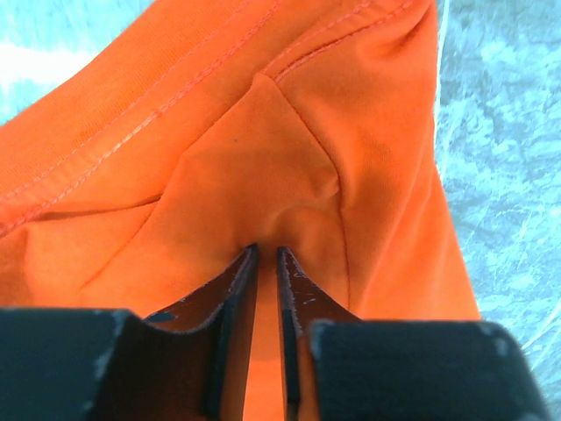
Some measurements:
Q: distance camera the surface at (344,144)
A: 0.136 m
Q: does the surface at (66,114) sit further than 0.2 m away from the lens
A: no
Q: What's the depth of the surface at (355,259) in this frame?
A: 0.154 m
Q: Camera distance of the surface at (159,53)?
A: 0.112 m
